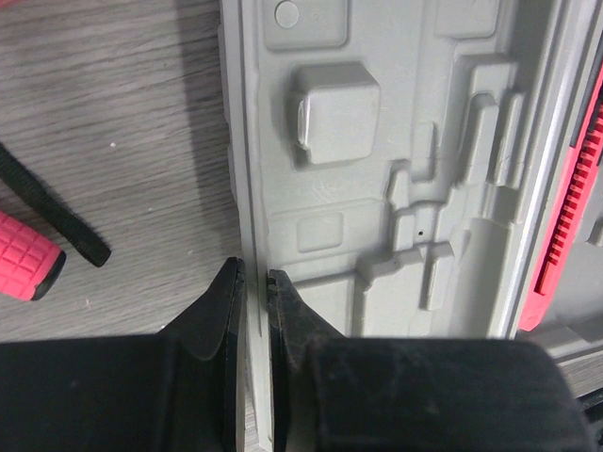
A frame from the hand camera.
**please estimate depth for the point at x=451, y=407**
Approximately 1.3 in

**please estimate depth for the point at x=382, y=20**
Approximately 5.3 in

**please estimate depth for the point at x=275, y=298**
Approximately 4.2 in

